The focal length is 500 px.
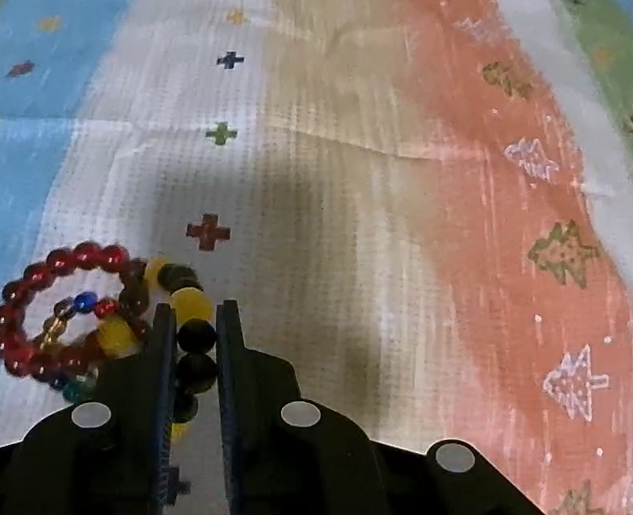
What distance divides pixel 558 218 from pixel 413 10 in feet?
0.633

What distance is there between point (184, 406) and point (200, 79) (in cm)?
21.0

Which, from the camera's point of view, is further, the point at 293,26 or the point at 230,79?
the point at 293,26

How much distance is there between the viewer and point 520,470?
196mm

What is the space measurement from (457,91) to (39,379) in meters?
0.284

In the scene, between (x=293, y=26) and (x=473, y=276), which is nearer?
(x=473, y=276)

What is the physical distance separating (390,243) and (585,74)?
25.8cm

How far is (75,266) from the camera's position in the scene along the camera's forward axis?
20.6cm

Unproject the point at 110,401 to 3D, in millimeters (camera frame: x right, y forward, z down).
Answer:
(-37, 85, 28)

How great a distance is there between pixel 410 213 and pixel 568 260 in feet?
0.318

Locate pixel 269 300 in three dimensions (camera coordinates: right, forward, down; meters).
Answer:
(-0.020, 0.214, 0.018)

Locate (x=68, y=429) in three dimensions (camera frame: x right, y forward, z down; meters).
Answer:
(-0.039, 0.071, 0.030)

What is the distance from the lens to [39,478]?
60 mm

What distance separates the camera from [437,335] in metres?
0.218

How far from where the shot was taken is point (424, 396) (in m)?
0.205

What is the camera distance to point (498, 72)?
0.316 meters

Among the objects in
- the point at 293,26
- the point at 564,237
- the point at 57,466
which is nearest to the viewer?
the point at 57,466

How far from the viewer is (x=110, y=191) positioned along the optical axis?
22.7 cm

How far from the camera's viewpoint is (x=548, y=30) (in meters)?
0.366

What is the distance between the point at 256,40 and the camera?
0.966 ft

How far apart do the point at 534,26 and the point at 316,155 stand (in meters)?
0.262

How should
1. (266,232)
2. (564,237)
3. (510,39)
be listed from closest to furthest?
(266,232) < (564,237) < (510,39)

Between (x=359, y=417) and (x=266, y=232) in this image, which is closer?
(x=359, y=417)
